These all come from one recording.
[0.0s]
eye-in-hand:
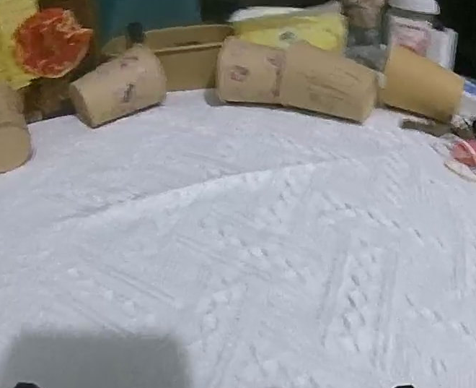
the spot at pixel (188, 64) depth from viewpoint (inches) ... 20.0
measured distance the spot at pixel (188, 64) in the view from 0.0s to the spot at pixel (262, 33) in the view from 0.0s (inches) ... 3.8
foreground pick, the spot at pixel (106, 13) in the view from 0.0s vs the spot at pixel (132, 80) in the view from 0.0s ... spot at pixel (132, 80) in the view from 0.0s
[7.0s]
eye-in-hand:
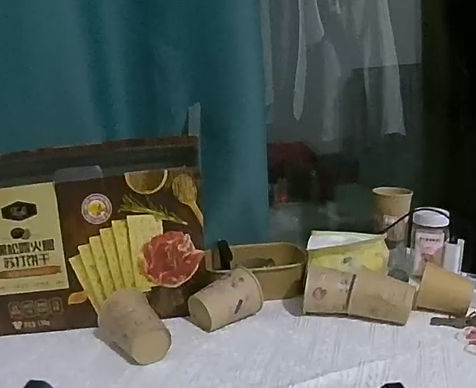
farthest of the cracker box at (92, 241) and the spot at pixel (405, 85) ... spot at pixel (405, 85)
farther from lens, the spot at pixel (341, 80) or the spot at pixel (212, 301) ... spot at pixel (341, 80)
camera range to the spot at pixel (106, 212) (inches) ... 22.7
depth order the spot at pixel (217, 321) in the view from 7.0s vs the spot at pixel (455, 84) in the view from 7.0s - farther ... spot at pixel (455, 84) in the view from 7.0s
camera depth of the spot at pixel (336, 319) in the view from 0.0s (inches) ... 8.9
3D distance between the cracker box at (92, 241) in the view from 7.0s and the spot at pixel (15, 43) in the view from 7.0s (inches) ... 13.5
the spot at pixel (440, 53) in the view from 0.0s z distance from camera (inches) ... 18.0
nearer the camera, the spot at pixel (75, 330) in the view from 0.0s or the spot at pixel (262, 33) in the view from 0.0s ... spot at pixel (75, 330) in the view from 0.0s
